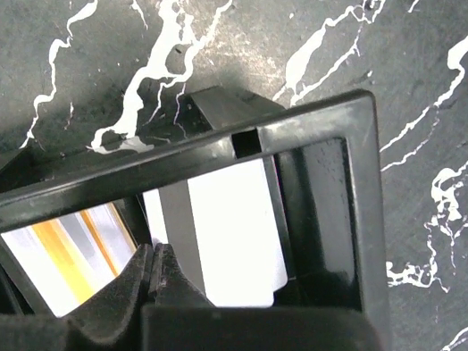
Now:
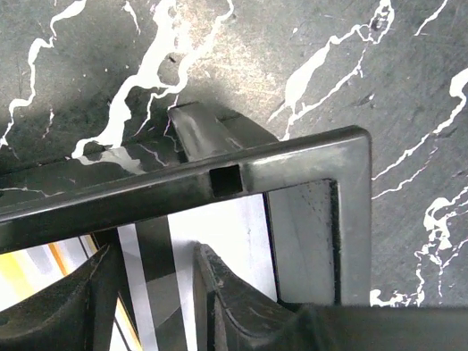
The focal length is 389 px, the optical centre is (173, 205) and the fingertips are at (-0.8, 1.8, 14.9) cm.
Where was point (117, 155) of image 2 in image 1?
[132, 144]
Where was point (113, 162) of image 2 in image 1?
[130, 149]
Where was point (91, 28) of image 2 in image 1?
[103, 26]
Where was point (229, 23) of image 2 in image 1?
[229, 13]
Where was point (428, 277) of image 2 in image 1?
[439, 248]
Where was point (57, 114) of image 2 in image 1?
[76, 107]
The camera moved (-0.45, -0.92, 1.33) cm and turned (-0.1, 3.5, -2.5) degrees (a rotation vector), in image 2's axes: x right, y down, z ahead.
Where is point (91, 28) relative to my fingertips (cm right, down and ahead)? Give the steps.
Match in image 1: (103, 26)
Lens distortion: small
With the camera's turn undone = (103, 26) rotated by (0.1, -3.5, 2.5) degrees = (86, 20)
Shift in y = 20 - 28 = -8 px, too small to triangulate
Depth ≈ 14.3 cm
Right of the camera = (x - centre x) · depth / focal length = (91 - 173) · 14.3 / 389 = -3.0 cm
Down from the camera = (y - centre y) · depth / focal length = (28 - 205) · 14.3 / 389 = -6.5 cm
From the fingertips = (right, down, depth) - fingertips = (-3.0, -6.5, 14.3) - (-0.8, 1.8, 14.9) = (-2.2, -8.3, -0.6) cm
Between the fingers? no
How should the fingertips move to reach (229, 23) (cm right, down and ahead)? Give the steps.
Match in image 1: (229, 13)
Lens distortion: small
With the camera's turn undone = (229, 13) rotated by (0.1, -3.5, 2.5) degrees = (213, 16)
Shift in x = 213 - 229 = -16 px
Pixels from centre = 213 - 173 = 40 px
Depth = (focal length · move right - pixels from centre · move ahead) / shift = (389 · (-0.45) - 40 · 1.33) / (-16) = (-175.05 - 53.2) / (-16) = -228.25 / (-16) = 14.3 cm
Right of the camera = (x - centre x) · depth / focal length = (229 - 173) · 14.3 / 389 = 2.1 cm
Down from the camera = (y - centre y) · depth / focal length = (23 - 205) · 14.3 / 389 = -6.7 cm
From the fingertips = (right, down, depth) - fingertips = (2.1, -6.7, 14.3) - (-0.8, 1.8, 14.9) = (2.9, -8.5, -0.6) cm
Between the fingers? no
